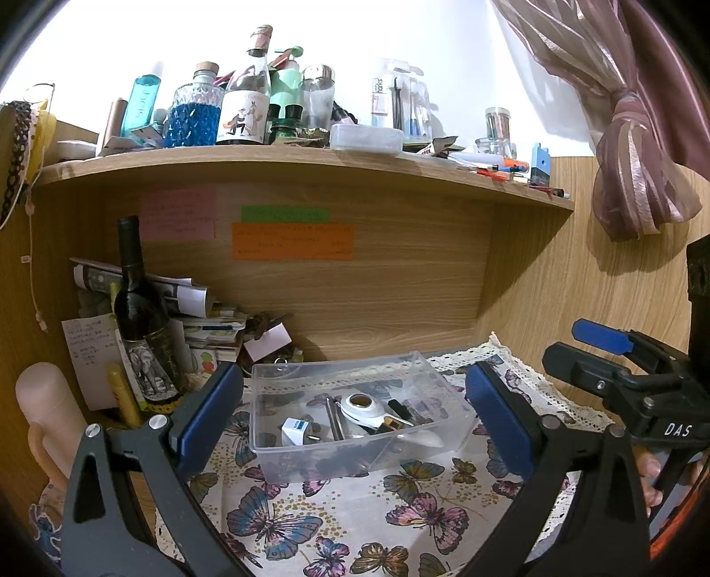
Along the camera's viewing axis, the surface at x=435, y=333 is 58 centimeters out.
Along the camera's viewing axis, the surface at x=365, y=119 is 41 centimeters out.
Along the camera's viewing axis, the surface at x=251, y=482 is 23 centimeters out.
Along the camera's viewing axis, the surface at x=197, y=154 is 19 centimeters out.
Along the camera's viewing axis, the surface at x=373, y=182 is 35 centimeters out.
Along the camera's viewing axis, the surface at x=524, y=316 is 46 centimeters out.
